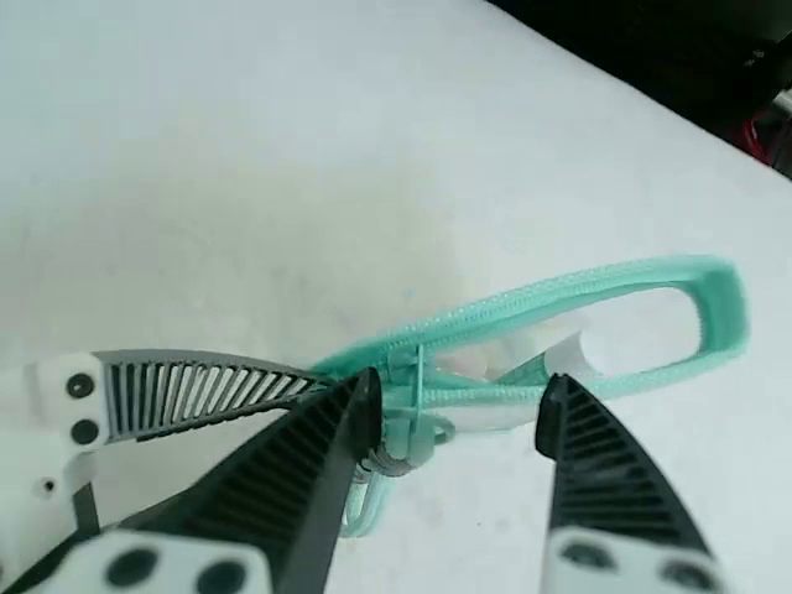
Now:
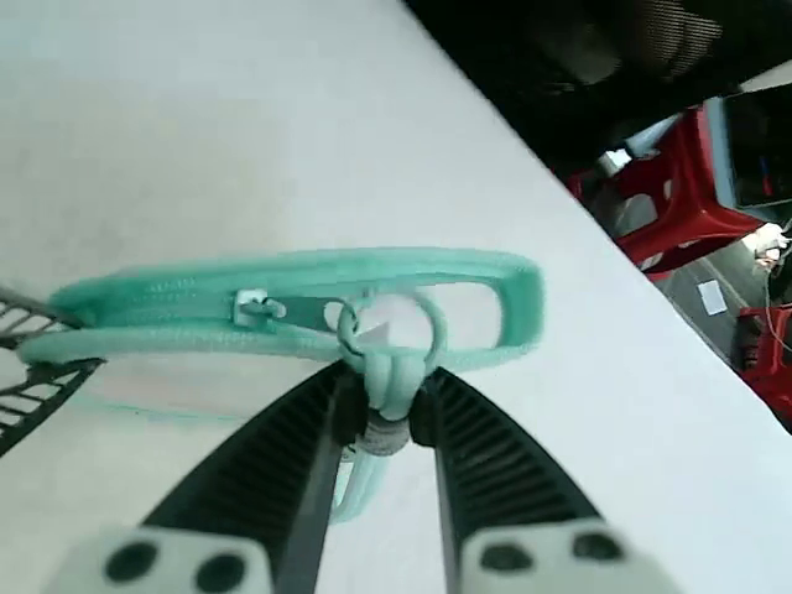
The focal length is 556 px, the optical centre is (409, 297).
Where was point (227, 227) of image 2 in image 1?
[423, 254]
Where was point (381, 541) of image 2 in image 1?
hidden
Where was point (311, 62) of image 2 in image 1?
[473, 82]
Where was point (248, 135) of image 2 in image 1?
[428, 167]
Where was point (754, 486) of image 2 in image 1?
out of view
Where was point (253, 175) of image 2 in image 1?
[437, 202]
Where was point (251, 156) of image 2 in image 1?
[434, 185]
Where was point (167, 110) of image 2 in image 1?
[358, 162]
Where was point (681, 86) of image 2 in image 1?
out of view
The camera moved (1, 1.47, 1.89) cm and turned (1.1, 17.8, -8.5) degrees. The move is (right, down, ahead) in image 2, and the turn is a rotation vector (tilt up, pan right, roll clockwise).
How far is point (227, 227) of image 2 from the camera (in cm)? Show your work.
In image 1: (423, 254)
Lens distortion: small
Corrected for the turn = (423, 254) rotated by (-1.1, -17.8, 8.5) degrees = (252, 253)
Parallax in y = 253 - 227 = 26 px
Pixels from centre = 253 - 297 = -44 px
Depth = (focal length · move down - pixels from centre · move ahead) / parallax = (556 · 1.47 - (-44) · 1.89) / 26 = (817.32 - (-83.16)) / 26 = 900.48 / 26 = 34.6 cm
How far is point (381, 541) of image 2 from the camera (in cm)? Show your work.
In image 1: hidden, so can't triangulate
Estimated depth ≈ 34.1 cm
